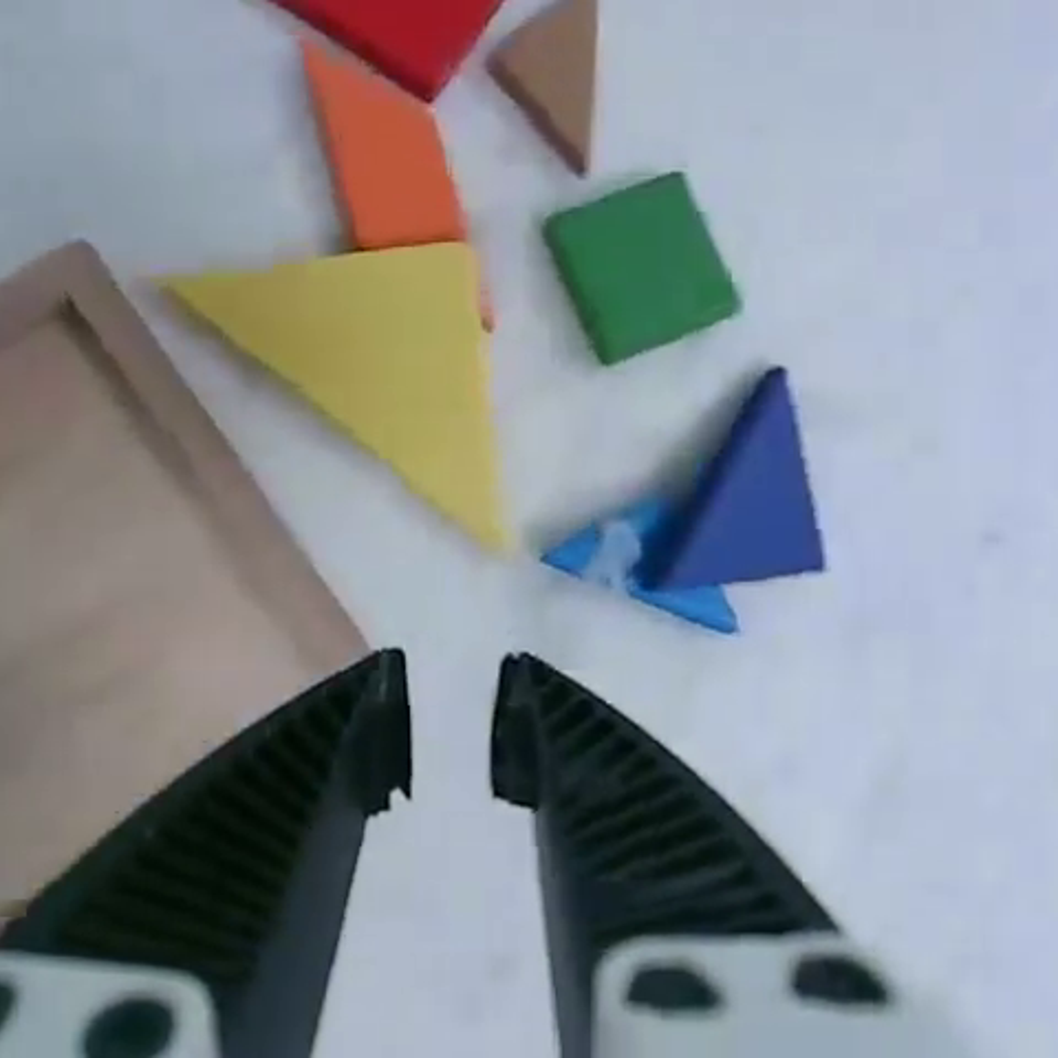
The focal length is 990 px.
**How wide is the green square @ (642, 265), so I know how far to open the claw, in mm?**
35 millimeters wide.

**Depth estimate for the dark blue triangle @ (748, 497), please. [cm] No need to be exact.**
About 22 centimeters.

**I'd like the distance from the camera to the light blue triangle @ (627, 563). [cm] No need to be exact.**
Approximately 22 centimeters.

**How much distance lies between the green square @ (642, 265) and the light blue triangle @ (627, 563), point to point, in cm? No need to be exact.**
About 7 centimeters apart.

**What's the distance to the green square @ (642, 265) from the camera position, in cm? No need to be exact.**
Roughly 22 centimeters.

